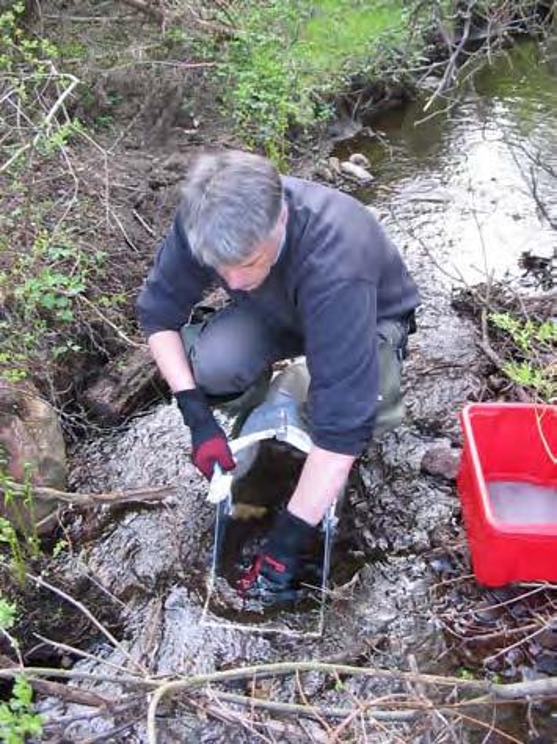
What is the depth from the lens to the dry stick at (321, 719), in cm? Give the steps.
Opposite edges: (299, 674), (325, 743)
Real size parallel to the image plane: about 16.7 cm
Size in pixels = sqrt((325 - 299)^2 + (743 - 674)^2) = 74 px
Focal length: about 820 px
Depth = focal length * real size / size in pixels = 820 * 16.7 / 74 = 185.1 cm
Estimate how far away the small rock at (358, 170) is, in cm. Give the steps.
Opposite edges: (340, 163), (373, 180)
Real size parallel to the image plane: about 23.1 cm
Size in pixels = sqrt((373 - 340)^2 + (180 - 163)^2) = 37 px
Depth = focal length * real size / size in pixels = 820 * 23.1 / 37 = 511.9 cm
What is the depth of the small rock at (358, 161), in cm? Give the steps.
Opposite edges: (349, 156), (370, 164)
Real size parallel to the image plane: about 14.6 cm
Size in pixels = sqrt((370 - 349)^2 + (164 - 156)^2) = 22 px
Depth = focal length * real size / size in pixels = 820 * 14.6 / 22 = 544.2 cm
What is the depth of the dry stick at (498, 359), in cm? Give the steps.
Opposite edges: (481, 308), (528, 402)
Real size parallel to the image plane: about 42.2 cm
Size in pixels = sqrt((528 - 481)^2 + (402 - 308)^2) = 105 px
Depth = focal length * real size / size in pixels = 820 * 42.2 / 105 = 329.6 cm
